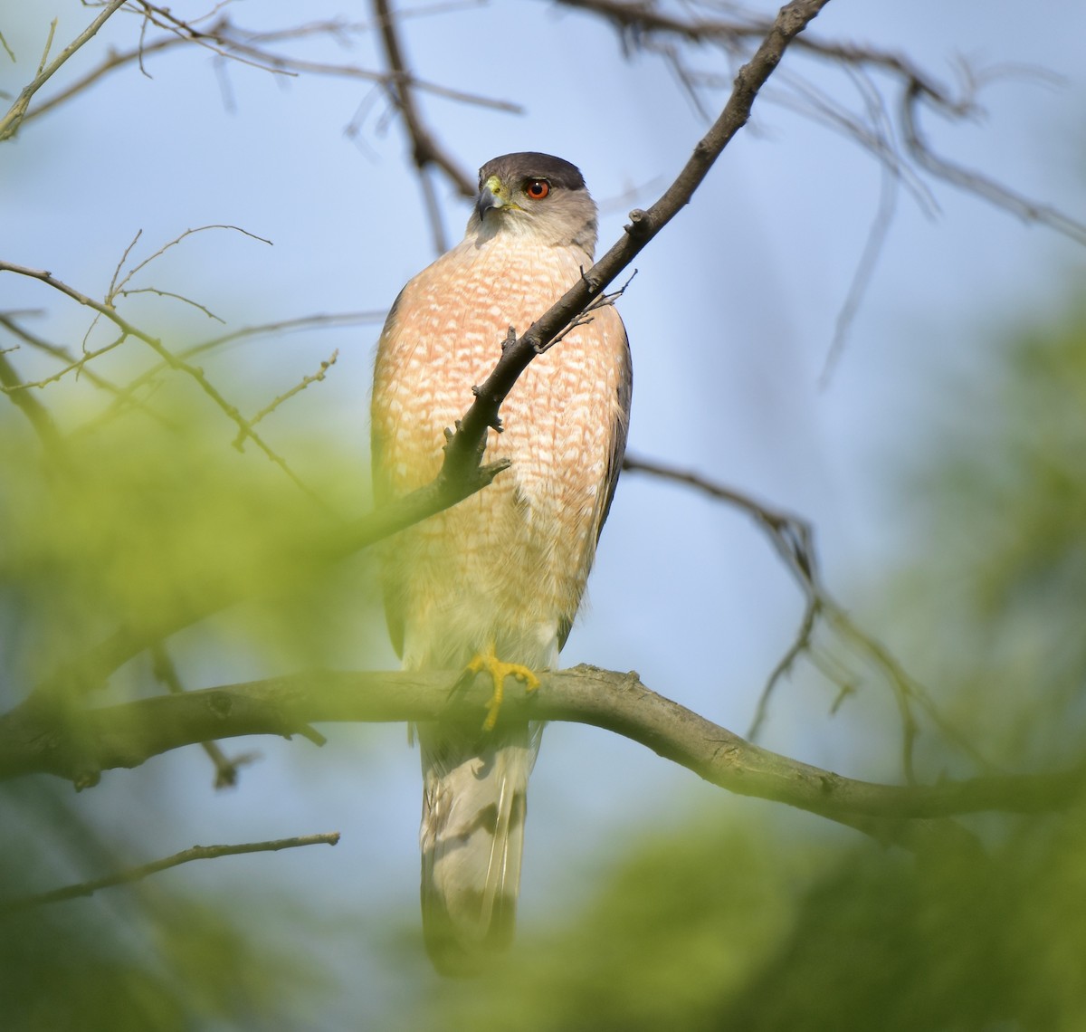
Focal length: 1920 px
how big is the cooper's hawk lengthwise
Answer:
Approximately 42.0 cm
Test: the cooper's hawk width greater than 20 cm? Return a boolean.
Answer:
False
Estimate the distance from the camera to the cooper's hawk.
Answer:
Approximately 97.2 cm
